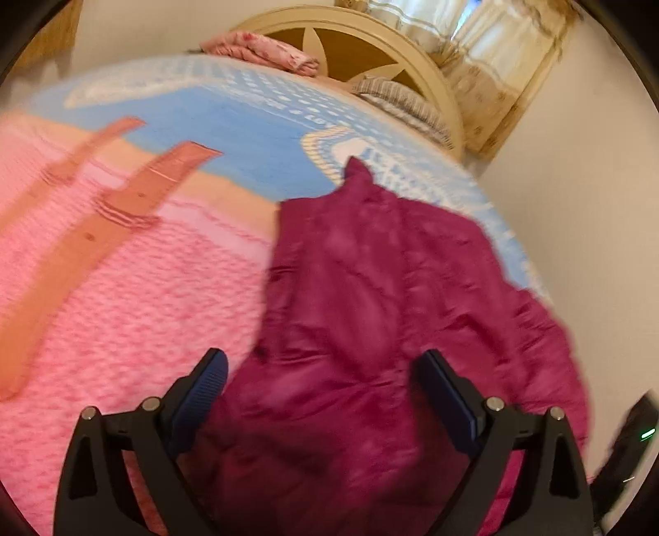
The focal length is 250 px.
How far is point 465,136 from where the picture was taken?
1.280 m

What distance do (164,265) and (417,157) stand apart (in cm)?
64.9

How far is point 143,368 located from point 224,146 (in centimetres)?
23.1

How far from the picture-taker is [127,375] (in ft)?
0.266

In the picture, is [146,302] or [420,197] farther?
[420,197]

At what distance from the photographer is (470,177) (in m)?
0.866

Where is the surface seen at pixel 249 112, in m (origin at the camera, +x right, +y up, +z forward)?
(-0.112, 0.260, 0.317)

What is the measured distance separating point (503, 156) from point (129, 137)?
2036mm

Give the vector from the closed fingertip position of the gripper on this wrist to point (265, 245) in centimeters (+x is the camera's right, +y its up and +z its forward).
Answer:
(-3.8, 5.9, 3.5)

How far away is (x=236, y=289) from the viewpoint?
0.447 ft

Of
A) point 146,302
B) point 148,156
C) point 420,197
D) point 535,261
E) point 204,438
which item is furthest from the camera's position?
point 535,261

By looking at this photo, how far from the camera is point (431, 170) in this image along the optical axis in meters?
0.550

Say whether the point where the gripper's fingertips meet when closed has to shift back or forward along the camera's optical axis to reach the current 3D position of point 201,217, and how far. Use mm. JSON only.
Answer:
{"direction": "forward", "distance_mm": 25}

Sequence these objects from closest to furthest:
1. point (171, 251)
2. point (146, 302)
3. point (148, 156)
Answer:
point (146, 302)
point (171, 251)
point (148, 156)

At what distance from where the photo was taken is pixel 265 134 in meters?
0.282

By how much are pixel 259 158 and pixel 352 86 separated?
4.349 feet

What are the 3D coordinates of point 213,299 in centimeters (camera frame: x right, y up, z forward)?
(-5.8, -1.0, 12.6)

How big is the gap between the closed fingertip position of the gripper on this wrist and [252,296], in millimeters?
48

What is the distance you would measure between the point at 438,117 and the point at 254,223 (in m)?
1.449

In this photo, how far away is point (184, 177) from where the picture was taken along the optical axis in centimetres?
17.3

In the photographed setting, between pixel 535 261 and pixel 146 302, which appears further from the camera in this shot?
pixel 535 261

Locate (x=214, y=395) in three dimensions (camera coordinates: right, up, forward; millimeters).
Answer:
(-44, -47, 88)

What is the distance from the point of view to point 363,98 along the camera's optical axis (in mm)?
1023

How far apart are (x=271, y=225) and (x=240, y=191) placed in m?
0.044

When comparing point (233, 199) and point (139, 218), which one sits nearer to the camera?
point (139, 218)

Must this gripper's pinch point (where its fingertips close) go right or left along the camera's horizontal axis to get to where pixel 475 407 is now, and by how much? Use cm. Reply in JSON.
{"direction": "right", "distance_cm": 5.1}

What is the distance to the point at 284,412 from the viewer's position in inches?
3.72
